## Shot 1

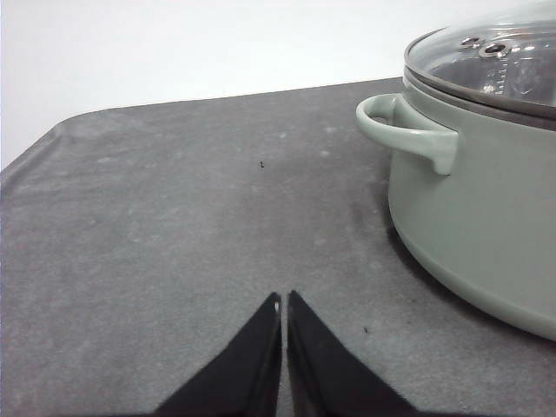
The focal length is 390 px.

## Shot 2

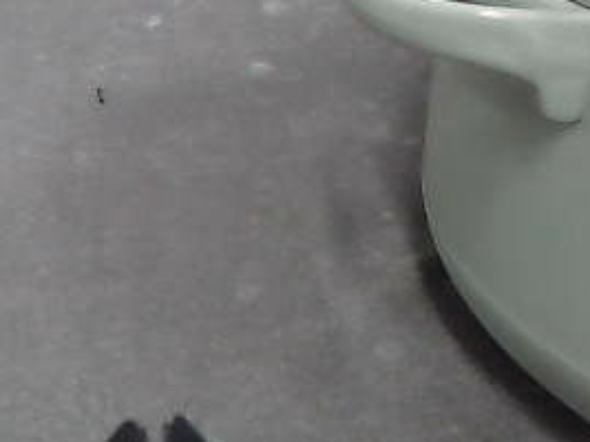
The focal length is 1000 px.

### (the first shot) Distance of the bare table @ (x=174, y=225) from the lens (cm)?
38.2

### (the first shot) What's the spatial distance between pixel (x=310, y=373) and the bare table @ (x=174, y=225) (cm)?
32.3

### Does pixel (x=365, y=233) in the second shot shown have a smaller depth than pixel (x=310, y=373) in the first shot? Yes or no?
no

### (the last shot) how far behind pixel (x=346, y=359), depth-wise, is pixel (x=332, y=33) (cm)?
20.2

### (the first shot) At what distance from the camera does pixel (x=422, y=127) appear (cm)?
22.6

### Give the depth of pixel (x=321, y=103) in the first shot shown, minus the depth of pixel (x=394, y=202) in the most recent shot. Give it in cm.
26.3

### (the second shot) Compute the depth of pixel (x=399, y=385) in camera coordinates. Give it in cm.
30.4

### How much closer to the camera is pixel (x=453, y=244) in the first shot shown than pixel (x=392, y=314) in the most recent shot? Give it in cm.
10.0

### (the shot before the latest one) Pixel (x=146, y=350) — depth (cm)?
26.2

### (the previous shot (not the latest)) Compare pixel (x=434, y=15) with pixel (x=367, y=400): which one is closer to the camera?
pixel (x=367, y=400)

